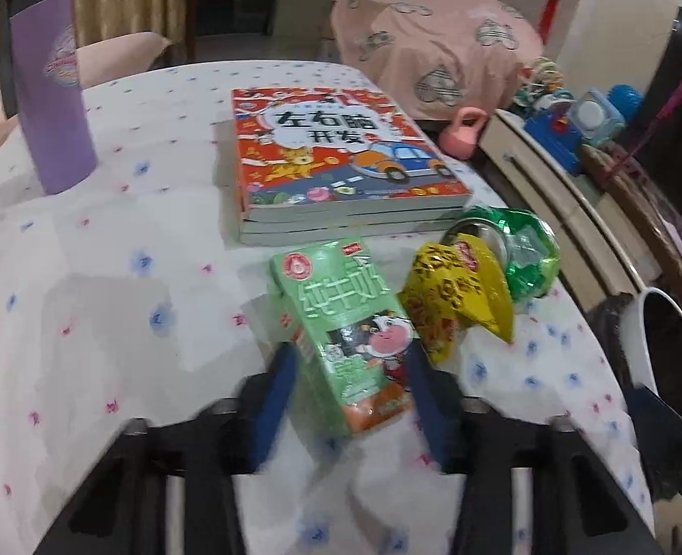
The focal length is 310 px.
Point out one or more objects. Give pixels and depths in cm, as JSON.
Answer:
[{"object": "table", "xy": [111, 292], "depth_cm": 14.2}]

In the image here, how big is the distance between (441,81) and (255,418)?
4.480 ft

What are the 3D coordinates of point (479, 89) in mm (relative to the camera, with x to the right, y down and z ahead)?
(605, -819, 1078)

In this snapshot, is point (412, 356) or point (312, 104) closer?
point (412, 356)

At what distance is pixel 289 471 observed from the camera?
0.114m

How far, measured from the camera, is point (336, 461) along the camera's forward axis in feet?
0.394

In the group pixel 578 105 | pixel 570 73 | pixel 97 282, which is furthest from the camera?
pixel 570 73

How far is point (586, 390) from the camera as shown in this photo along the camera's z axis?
155 millimetres

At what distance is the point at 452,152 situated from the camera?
4.223 feet

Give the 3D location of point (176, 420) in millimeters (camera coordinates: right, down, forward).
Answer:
(-74, 65, 115)

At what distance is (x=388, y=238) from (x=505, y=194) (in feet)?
3.970

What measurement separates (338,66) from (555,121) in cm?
93.7

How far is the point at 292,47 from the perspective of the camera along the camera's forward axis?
223.4 centimetres

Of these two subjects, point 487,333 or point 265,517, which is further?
point 487,333

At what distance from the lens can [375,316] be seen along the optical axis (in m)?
0.131

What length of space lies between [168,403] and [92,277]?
0.310 feet

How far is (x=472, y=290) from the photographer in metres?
0.137

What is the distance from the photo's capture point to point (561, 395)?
153 mm
